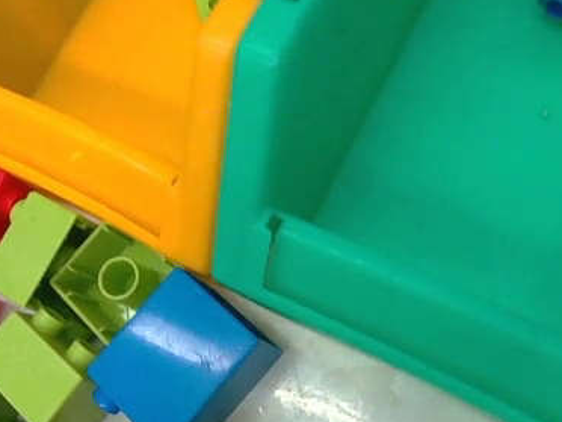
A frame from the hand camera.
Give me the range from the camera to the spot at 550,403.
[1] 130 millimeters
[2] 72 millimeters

1

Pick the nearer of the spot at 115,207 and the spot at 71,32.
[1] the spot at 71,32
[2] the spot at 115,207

2

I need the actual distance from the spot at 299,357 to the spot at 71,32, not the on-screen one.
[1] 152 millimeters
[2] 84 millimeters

1

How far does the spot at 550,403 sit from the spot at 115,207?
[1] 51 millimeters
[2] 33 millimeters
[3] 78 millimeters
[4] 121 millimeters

4

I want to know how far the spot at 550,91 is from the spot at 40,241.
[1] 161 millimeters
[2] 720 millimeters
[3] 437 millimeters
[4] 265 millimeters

1

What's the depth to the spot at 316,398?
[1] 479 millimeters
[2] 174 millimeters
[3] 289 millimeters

2

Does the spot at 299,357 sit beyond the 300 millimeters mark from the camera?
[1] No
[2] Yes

1

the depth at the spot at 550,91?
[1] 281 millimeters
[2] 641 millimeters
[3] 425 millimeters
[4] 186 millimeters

4

